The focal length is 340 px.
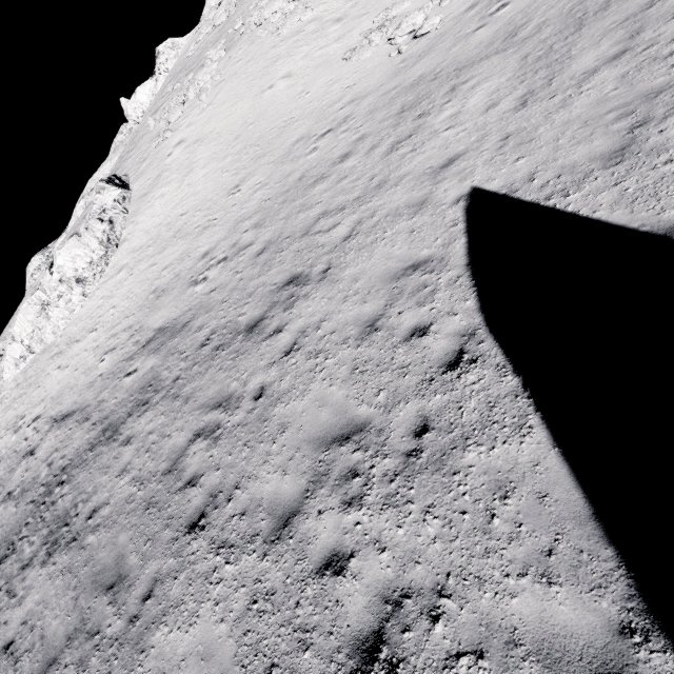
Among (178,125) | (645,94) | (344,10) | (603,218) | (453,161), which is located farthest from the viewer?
(178,125)

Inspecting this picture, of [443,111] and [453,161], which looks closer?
[453,161]

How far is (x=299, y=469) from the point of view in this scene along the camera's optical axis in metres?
6.11

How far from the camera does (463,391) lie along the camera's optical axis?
5.39 m

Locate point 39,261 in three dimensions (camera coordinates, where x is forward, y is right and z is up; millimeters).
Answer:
(36281, -32030, 8107)

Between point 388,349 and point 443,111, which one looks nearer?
point 388,349

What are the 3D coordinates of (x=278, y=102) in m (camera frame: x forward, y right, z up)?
(19.38, -3.36, 13.47)

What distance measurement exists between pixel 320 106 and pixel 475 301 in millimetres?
15666

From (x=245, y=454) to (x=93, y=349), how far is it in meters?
14.5

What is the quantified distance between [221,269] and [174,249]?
5.88 metres

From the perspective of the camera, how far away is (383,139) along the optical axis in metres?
12.6

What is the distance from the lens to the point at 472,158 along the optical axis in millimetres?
9156

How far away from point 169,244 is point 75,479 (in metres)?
12.5

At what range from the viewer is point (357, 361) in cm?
699

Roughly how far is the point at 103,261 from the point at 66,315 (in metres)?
4.00

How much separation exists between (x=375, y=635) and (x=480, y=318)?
4.89m

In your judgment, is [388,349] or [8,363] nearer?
[388,349]

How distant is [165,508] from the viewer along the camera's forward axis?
24.4 ft

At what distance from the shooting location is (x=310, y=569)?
493 centimetres

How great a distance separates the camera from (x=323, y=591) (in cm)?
464

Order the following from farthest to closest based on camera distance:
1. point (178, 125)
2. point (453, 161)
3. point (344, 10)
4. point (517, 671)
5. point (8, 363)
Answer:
1. point (178, 125)
2. point (8, 363)
3. point (344, 10)
4. point (453, 161)
5. point (517, 671)

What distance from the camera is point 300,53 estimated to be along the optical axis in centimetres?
2072

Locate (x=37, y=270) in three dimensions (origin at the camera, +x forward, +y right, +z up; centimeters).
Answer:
(3600, -3201, 714)
